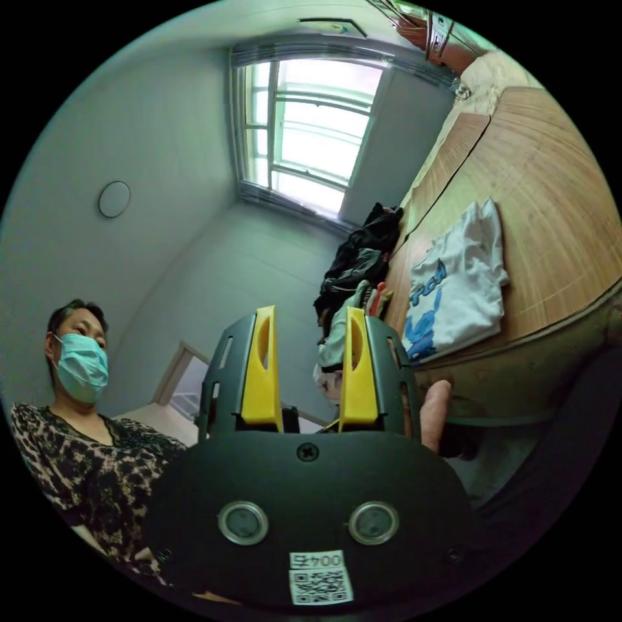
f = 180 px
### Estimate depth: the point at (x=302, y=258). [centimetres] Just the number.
277.8

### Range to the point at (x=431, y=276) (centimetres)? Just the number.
47.8

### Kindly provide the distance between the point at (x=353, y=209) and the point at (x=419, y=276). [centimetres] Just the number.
245.1

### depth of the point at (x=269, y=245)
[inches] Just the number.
110.1

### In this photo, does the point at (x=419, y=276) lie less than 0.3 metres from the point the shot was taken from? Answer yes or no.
no

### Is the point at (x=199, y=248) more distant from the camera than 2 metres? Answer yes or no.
yes

